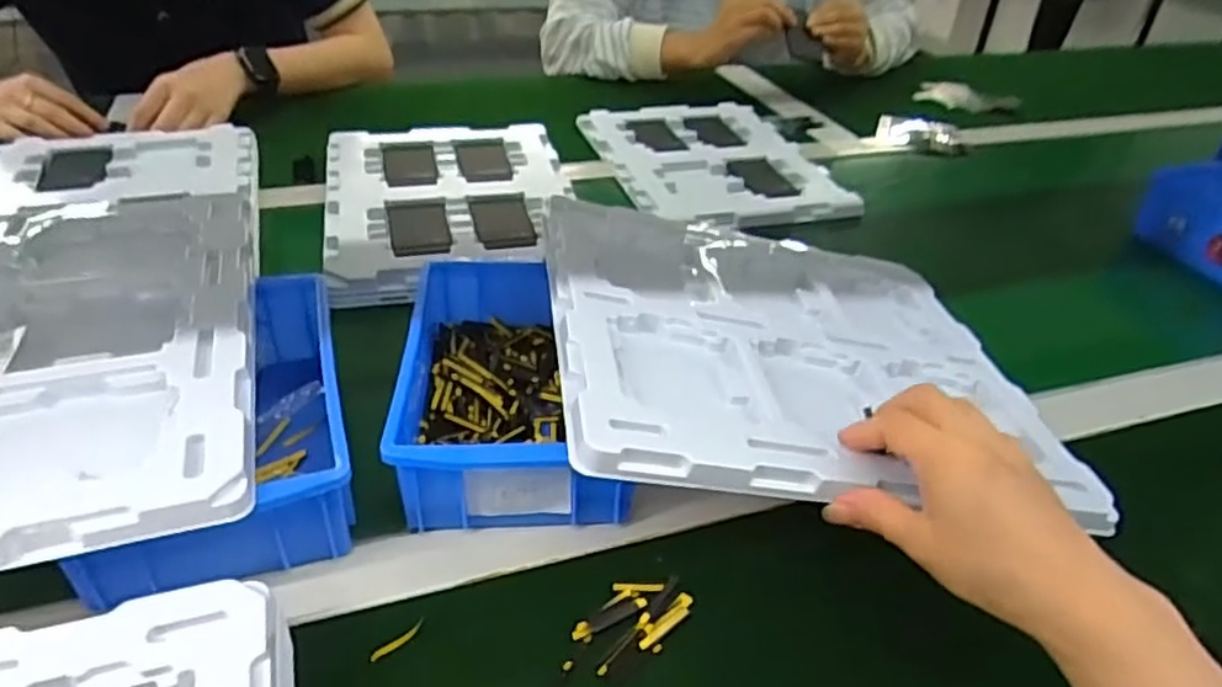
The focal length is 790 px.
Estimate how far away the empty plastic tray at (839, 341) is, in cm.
52.2
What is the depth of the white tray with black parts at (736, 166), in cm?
88.7
